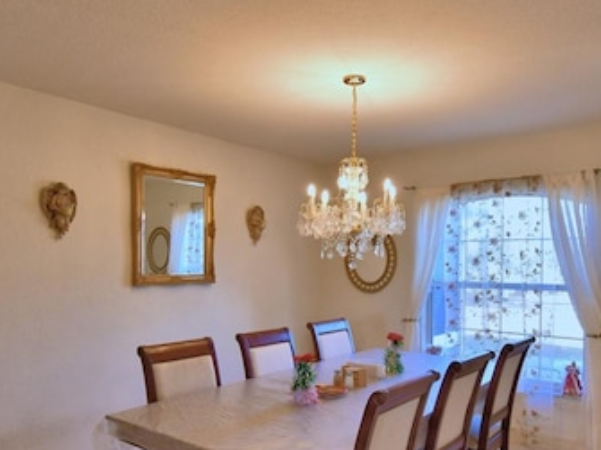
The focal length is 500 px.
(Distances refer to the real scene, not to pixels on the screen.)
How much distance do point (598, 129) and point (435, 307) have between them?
1833 millimetres

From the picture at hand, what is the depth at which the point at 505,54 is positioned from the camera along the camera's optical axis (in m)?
2.45

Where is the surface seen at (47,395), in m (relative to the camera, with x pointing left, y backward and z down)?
(1.53, -3.03, 1.05)

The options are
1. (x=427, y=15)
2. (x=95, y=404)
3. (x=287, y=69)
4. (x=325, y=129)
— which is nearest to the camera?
(x=427, y=15)

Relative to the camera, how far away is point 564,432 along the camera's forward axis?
11.5 feet

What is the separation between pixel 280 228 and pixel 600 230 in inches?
102

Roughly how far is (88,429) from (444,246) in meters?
3.01

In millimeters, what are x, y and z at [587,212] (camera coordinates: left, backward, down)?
(-2047, -3531, -78)

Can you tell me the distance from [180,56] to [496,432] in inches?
104

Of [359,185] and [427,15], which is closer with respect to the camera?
[427,15]

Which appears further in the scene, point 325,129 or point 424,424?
point 325,129

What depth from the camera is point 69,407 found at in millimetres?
3122

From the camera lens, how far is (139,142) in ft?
11.9

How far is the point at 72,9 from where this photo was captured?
6.98 feet

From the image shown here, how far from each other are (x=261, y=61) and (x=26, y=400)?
235 centimetres

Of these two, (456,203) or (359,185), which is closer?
(359,185)

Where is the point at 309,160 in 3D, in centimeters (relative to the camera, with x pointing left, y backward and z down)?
(-10, -499, -61)

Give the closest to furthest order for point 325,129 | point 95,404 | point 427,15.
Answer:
point 427,15 < point 95,404 < point 325,129

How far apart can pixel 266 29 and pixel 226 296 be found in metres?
2.41

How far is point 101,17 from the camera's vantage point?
2182 millimetres

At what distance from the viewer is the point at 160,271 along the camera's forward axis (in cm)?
366

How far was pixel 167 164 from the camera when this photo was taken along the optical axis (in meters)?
3.81

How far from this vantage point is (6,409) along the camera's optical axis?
285cm
